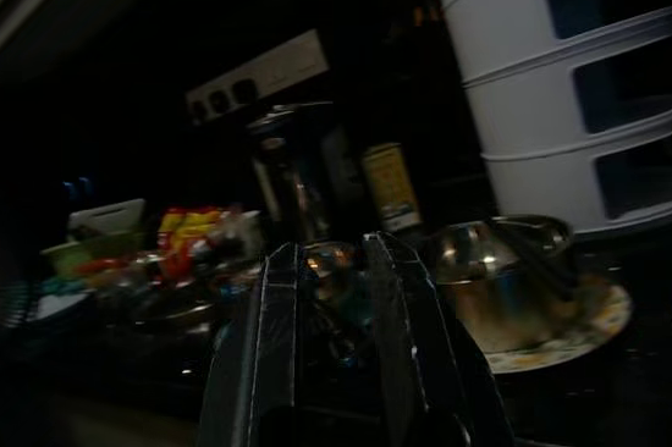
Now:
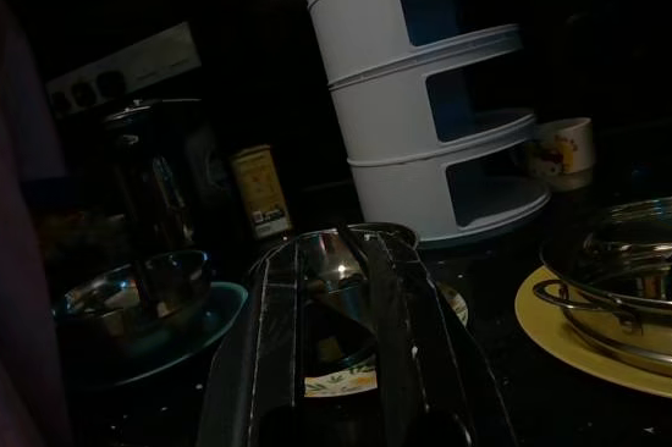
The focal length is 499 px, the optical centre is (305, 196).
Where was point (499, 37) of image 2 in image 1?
[655, 22]
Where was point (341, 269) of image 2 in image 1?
[488, 259]
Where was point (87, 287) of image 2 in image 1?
[247, 274]
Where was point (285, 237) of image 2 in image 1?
[415, 231]
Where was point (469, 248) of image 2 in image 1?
[620, 242]
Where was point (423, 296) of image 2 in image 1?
on the gripper
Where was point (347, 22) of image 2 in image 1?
[486, 20]
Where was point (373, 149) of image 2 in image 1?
[510, 144]
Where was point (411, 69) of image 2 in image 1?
[555, 62]
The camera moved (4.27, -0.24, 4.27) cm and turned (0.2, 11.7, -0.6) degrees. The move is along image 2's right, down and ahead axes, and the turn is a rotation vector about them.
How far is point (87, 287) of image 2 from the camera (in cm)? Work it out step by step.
Same point in image 1: (247, 274)
Lens distortion: small
With the camera's turn undone = (247, 274) rotated by (-0.2, -11.7, 0.6) degrees = (139, 278)
Shift in x = 139 - 87 = 52 px
Pixels from centre = 139 - 305 = -166 px
Depth = (focal length * move right - pixels from centre * move ahead) / shift = (499 * 4.27 - (-166) * 4.27) / 52 = (2130.73 - (-708.82)) / 52 = 2839.55 / 52 = 54.6 cm
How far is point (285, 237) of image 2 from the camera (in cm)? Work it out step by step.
Same point in image 1: (415, 231)
Lens distortion: small
With the camera's turn undone = (415, 231) rotated by (-0.2, -11.7, 0.6) degrees = (311, 233)
Shift in x = 311 - 285 = 26 px
Pixels from centre = 311 - 305 = 6 px
Depth = (focal length * move right - pixels from centre * move ahead) / shift = (499 * 4.27 - 6 * 4.27) / 26 = (2130.73 - 25.62) / 26 = 2105.11 / 26 = 81.0 cm
